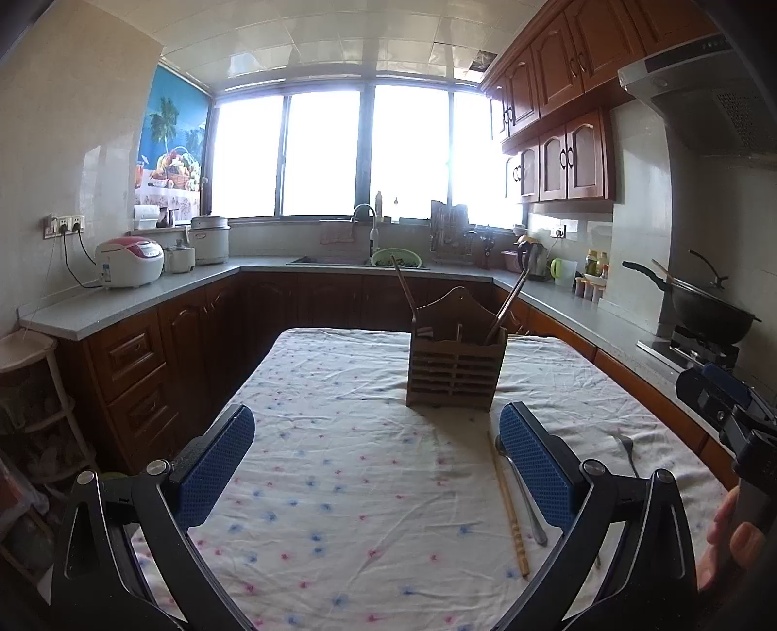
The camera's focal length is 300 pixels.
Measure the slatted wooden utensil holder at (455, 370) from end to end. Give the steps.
True size ≈ 19.2 cm
Edges: (453, 406), (462, 287)
Size in the image = √((462 − 453)² + (406 − 287)²) = 119 px
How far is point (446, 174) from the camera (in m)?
2.076
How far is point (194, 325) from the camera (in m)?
1.167
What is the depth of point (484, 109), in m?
1.840
